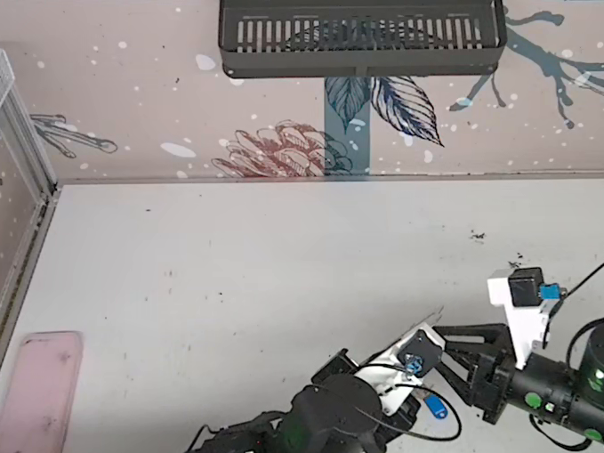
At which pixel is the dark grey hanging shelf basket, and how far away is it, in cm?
(268, 29), 97.3 cm
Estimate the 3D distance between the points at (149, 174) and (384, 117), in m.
0.485
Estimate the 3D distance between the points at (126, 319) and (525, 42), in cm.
80.4
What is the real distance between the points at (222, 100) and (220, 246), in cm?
26.7
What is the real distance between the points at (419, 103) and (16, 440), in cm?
85.0
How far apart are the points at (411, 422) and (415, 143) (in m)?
0.713
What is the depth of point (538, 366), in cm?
62.4
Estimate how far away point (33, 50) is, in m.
1.093
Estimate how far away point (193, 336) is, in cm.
103.0
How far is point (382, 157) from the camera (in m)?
1.268
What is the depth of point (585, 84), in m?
1.142
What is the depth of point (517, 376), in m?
0.625
